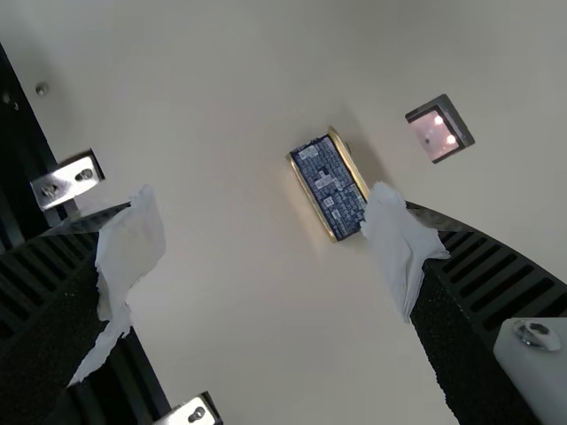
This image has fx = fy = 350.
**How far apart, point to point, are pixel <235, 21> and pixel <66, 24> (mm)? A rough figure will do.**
190 mm

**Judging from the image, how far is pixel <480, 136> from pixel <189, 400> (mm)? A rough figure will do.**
404 mm

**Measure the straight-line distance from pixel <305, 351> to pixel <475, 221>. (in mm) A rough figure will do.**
218 mm

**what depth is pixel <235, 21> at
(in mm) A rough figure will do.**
381 mm

